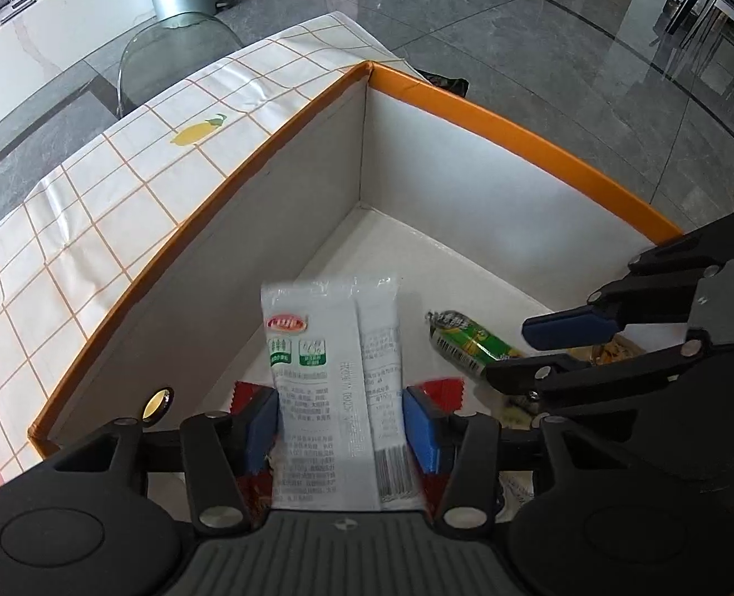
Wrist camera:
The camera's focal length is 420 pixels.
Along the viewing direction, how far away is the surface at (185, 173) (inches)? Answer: It's 10.9 in away.
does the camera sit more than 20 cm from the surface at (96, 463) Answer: no
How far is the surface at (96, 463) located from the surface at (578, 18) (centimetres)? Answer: That's roughly 192.4 cm.
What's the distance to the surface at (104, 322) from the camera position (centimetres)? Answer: About 11.3 cm from the camera.
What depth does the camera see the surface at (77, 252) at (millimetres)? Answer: Around 245 mm.
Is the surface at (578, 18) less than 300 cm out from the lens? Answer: yes
